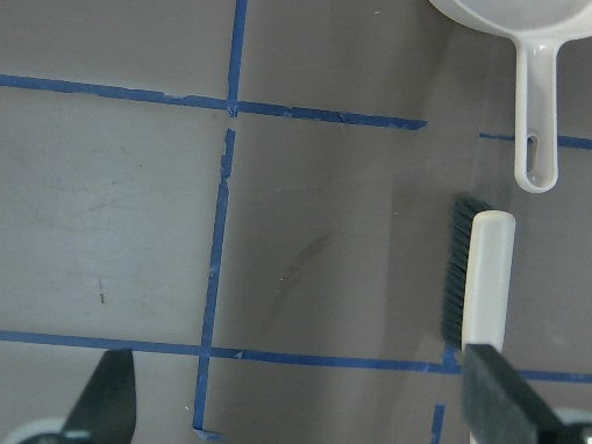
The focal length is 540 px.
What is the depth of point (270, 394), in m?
0.53
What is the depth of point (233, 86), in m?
0.50
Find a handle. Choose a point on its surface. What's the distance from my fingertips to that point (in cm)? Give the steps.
Where the fingertips would meet: at (295, 360), depth: about 16.0 cm
Handle: at (535, 154), depth: about 44.0 cm
Forward = object depth - fingertip depth = 44.0 - 16.0 = 28.0 cm
Right of the fingertips: about 21.8 cm
Down from the fingertips: about -6.8 cm
Distance = sqrt(forward^2 + right^2 + down^2) = sqrt(28.0^2 + 21.8^2 + (-6.8)^2) = 36.1 cm
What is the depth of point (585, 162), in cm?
52.5
